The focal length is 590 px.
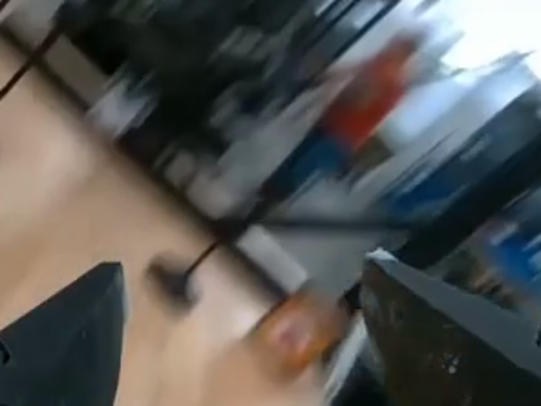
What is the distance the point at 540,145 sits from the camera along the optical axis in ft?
2.518

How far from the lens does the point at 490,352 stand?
75mm

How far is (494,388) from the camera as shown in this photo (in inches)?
2.90

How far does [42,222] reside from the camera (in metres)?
0.505

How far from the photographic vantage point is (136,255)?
604 mm

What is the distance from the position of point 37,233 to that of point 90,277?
16.90 inches

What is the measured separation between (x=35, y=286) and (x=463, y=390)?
1.362ft

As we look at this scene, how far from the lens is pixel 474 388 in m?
0.078

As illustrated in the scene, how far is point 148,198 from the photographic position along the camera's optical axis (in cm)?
73.0

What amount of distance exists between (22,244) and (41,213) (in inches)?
2.29

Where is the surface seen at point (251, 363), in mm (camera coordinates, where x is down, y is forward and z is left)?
(170, 645, 23)

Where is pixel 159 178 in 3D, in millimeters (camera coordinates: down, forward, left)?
(-33, 780, 150)

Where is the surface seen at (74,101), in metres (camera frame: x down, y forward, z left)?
(-0.132, 0.738, 0.256)

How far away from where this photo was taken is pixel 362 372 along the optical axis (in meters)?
0.893

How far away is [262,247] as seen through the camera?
2.853ft
